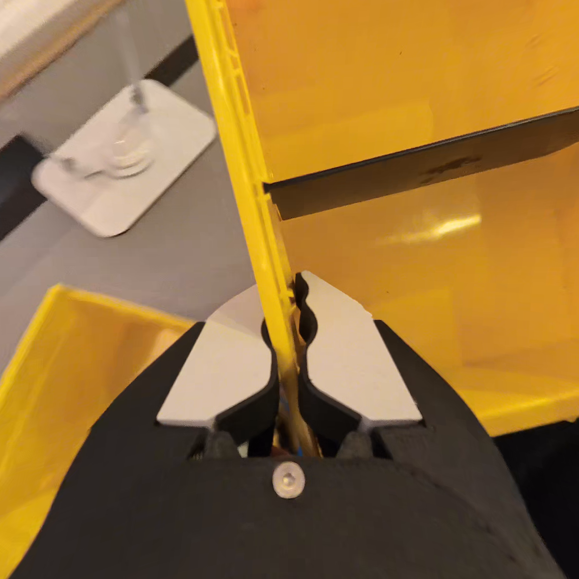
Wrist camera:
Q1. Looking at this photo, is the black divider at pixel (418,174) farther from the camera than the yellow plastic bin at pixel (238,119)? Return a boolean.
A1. True

